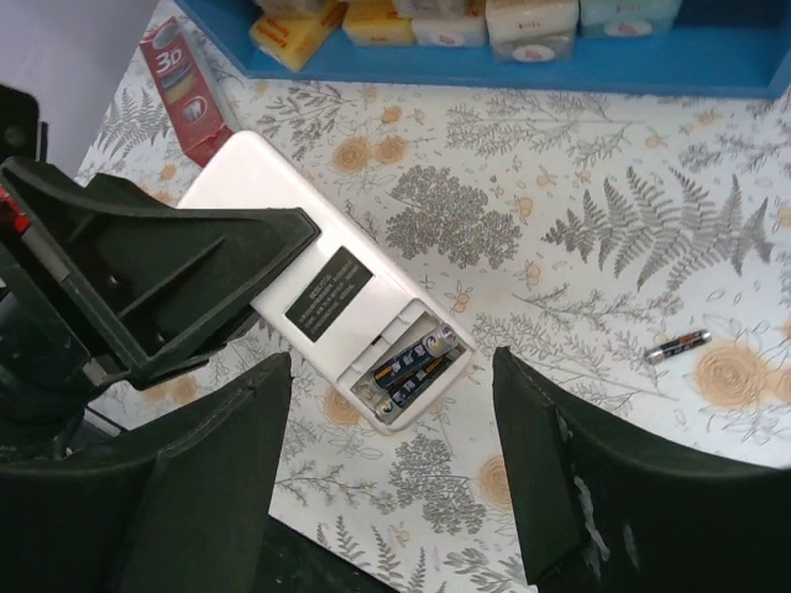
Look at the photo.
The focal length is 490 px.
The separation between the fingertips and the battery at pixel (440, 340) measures 1.6 inches.
